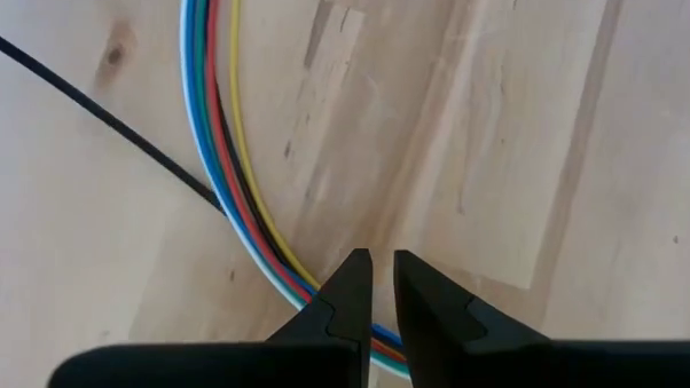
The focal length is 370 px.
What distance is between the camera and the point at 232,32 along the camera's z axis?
0.140 metres

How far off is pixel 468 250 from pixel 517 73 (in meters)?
0.070

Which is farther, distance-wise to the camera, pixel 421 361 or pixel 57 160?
pixel 57 160

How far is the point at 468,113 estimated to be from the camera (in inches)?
5.46

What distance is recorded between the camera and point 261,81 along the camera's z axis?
0.454 ft

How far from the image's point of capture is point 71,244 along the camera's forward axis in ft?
0.432

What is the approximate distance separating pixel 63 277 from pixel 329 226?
0.095m

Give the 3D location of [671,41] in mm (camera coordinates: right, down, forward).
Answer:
(127, -60, 142)

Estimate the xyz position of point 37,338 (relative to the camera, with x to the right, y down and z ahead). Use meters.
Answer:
(-0.107, 0.050, 0.128)

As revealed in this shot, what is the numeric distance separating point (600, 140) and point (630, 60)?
3.5cm

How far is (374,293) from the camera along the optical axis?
13.2cm

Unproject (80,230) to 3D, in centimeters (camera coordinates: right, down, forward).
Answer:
(-9.4, 1.3, 13.2)

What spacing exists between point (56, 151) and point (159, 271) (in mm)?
58

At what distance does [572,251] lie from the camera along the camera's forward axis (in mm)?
134

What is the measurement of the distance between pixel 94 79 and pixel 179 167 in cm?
4.6

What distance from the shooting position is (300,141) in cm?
13.6

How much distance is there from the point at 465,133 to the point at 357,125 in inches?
1.60

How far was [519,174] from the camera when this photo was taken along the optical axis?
0.137 metres

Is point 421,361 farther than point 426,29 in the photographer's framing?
No

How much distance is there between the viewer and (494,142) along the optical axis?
13.8 cm

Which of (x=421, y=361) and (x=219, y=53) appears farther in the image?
(x=219, y=53)
